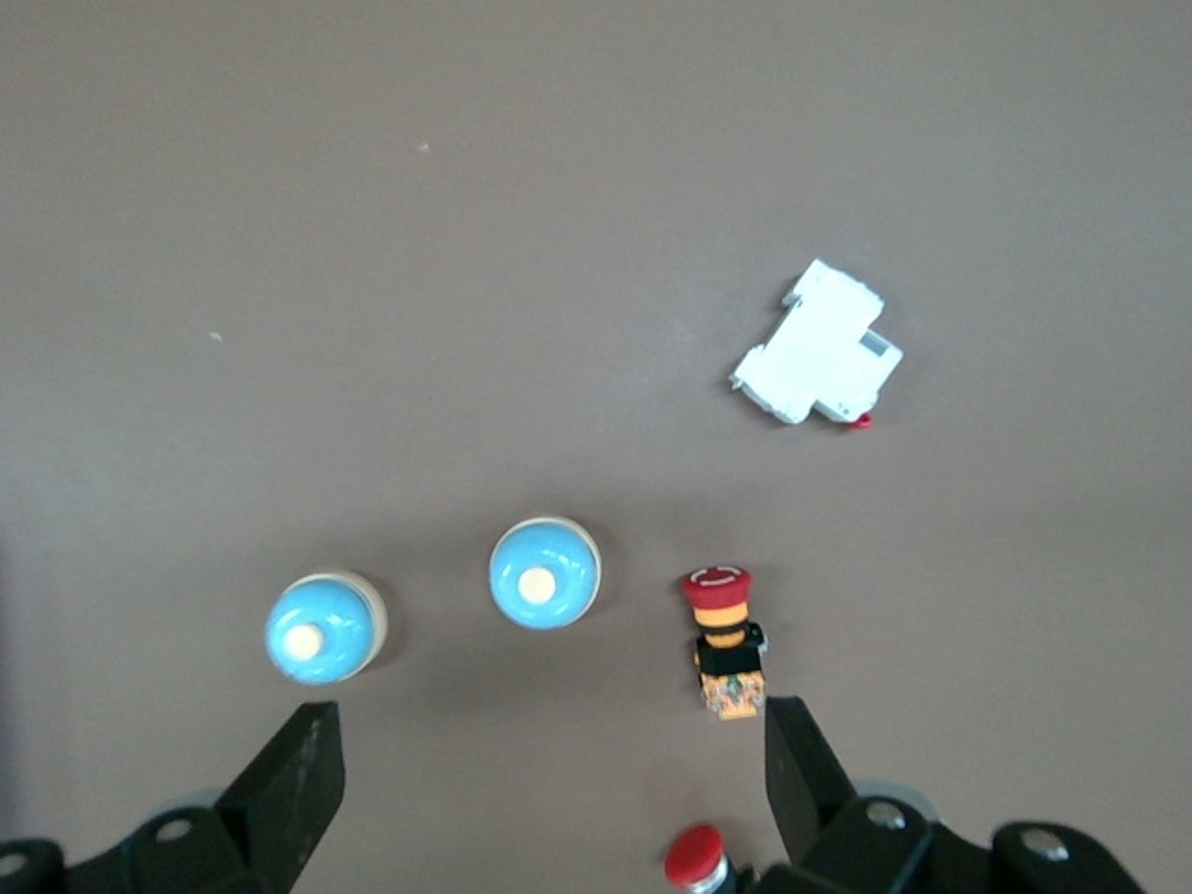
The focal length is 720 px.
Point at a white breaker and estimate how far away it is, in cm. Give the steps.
Position in the image: (818, 343)
Edges: (781, 420), (872, 290)
Span in the image = √((872 - 781)² + (420 - 290)²) = 159 px
Physical span ≈ 8.1 cm
Depth = focal length · physical span / span in the image = 720 · 8.1 / 159 = 36.7 cm
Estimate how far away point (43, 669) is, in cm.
44.4
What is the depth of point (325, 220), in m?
0.421
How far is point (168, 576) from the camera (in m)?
0.437
